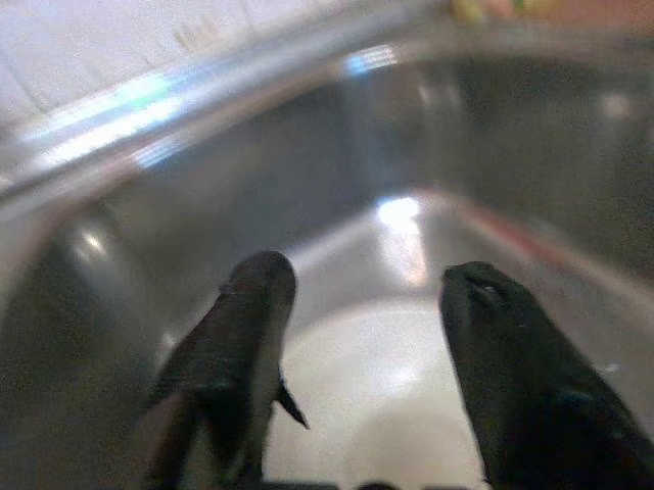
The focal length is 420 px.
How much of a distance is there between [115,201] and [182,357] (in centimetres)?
23.9

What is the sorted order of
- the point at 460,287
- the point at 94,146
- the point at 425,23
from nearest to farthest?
the point at 460,287
the point at 94,146
the point at 425,23

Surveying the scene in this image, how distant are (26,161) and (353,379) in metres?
0.280

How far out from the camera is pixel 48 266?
0.232m

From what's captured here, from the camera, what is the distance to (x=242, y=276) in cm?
8.6

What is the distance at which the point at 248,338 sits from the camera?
6.6 cm

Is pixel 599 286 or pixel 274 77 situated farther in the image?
pixel 274 77

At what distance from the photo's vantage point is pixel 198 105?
32.2 centimetres

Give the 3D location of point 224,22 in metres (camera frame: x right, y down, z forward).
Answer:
(-0.090, -0.189, 0.344)

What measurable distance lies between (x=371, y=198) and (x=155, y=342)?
209 mm

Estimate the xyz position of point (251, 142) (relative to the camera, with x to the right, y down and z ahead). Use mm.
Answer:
(-58, -77, 303)

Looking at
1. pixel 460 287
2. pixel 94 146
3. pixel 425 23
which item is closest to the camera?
pixel 460 287

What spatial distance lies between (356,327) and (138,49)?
0.900 ft

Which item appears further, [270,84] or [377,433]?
[270,84]

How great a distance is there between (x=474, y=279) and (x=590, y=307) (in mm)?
251

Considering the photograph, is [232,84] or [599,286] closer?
[599,286]

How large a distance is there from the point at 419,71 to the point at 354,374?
22.9 cm

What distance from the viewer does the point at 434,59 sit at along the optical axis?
1.014 ft

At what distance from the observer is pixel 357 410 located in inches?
10.25

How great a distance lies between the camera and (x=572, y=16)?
0.995 feet

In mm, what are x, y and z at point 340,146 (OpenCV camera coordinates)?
(8, -82, 335)

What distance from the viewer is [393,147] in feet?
1.143

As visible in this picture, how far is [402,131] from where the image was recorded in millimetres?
340
